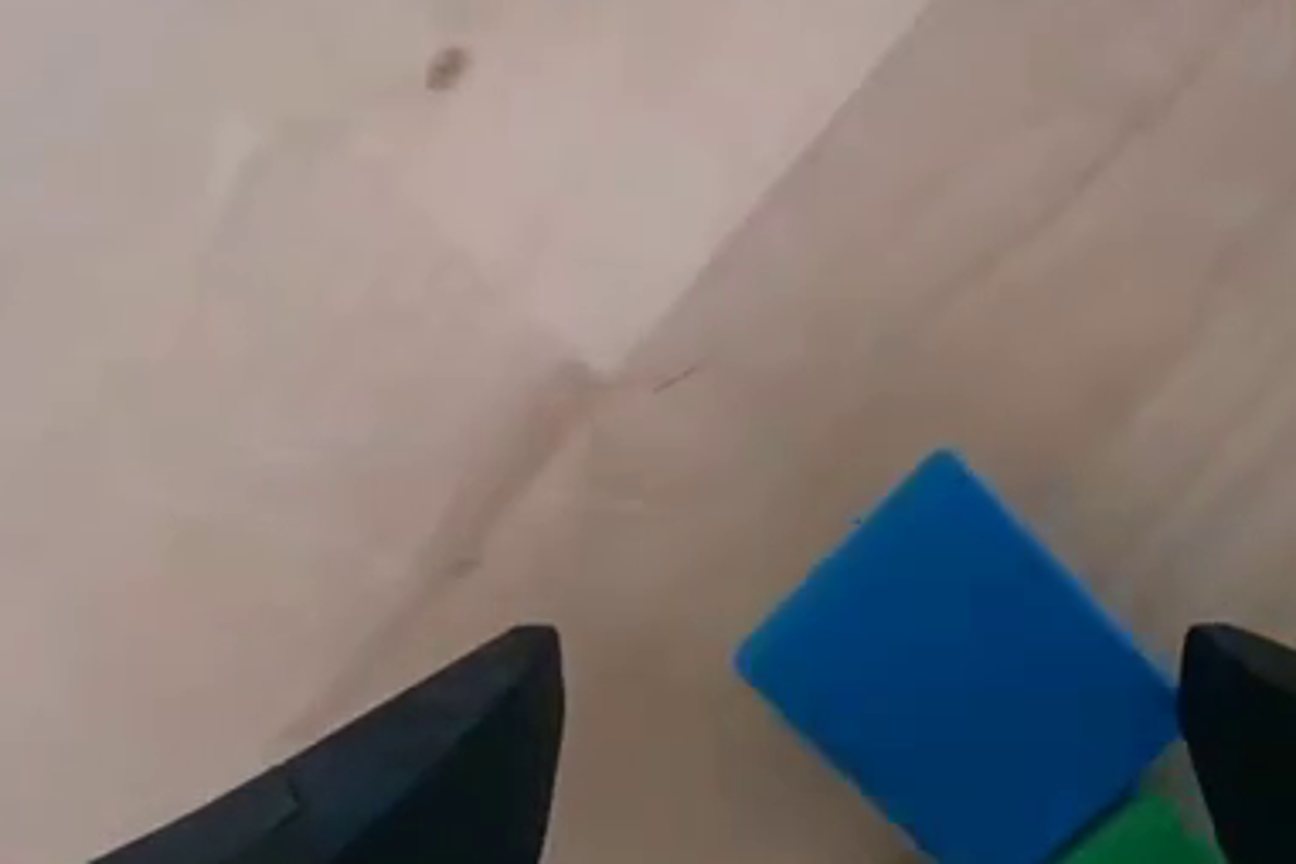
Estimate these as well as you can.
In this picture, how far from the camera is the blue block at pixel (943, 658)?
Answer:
roughly 111 millimetres
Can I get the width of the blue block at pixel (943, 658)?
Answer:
roughly 38 millimetres
